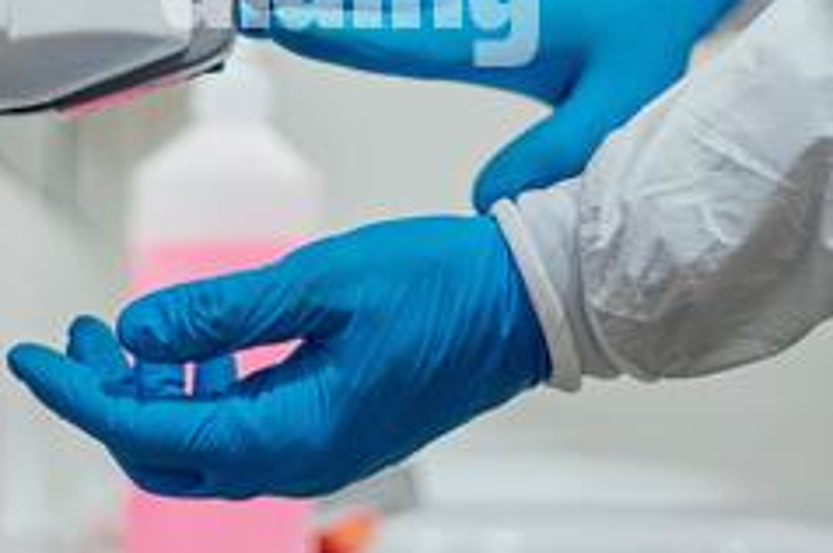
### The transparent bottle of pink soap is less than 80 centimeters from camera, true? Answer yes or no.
No.

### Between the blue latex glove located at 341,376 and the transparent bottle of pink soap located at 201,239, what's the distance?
36.5 centimeters.

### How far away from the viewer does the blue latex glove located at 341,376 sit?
92.0 centimeters.

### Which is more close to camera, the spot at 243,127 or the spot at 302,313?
The spot at 302,313.

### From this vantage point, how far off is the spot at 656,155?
91.6 centimeters.

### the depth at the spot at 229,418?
91.2 centimeters.

